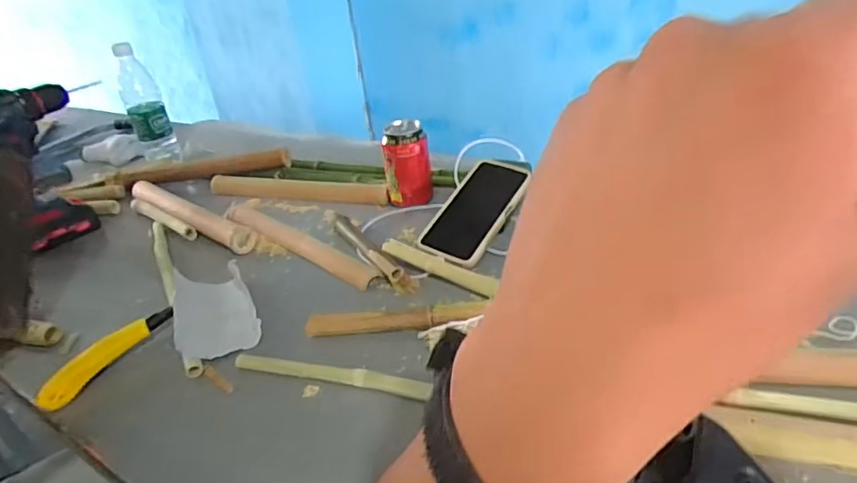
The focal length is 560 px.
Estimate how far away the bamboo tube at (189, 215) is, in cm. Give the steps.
Edge pixels: (133, 186), (255, 247)
Real size ≈ 19.8 cm
Size in the image = sqrt((255 - 133)^2 + (247 - 186)^2) = 136 px
Distance from the camera = focal length * real size / size in the image = 560 * 19.8 / 136 = 81.5 cm
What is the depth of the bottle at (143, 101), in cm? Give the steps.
Edge pixels: (120, 42), (165, 159)
Real size ≈ 21.4 cm
Size in the image = sqrt((165 - 120)^2 + (159 - 42)^2) = 125 px
Distance from the camera = focal length * real size / size in the image = 560 * 21.4 / 125 = 95.9 cm
